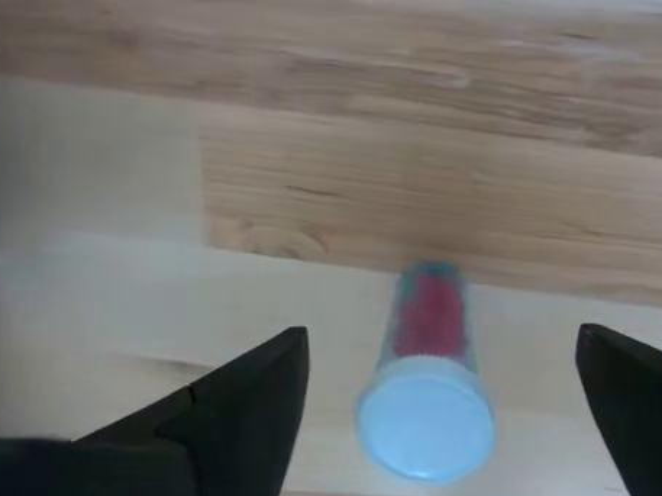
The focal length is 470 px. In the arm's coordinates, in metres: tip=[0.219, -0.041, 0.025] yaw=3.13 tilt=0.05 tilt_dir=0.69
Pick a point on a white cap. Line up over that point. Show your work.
White cap: at (426, 422)
Going straight down, the gripper lands at: (443, 348)
Gap right in the picture ≈ -0.005 m
Gap up in the picture ≈ 0.002 m
Picture right, in the arm's axes = (cos(yaw), sin(yaw)) = (cos(3.13), sin(3.13)) = (-1.000, 0.012)
Picture up, in the arm's axes = (-sin(yaw), cos(yaw)) = (-0.012, -1.000)
Move = gap right × picture right + gap up × picture up = -0.005 × (-1.000, 0.012) + 0.002 × (-0.012, -1.000) = (0.005, -0.002) m
New position = tip + move = (0.219, -0.041) + (0.005, -0.002) = (0.224, -0.043) m
Distance to move = √(0.005² + (-0.002)²) = 0.005 m
Already lined up (within 0.02 m)? 0.005 < 0.02, so yes
